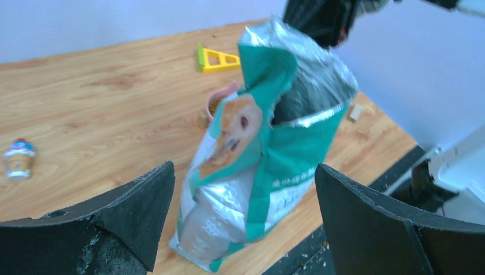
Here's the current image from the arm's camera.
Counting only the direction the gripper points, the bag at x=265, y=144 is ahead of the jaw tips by 38 millimeters.
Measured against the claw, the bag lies right.
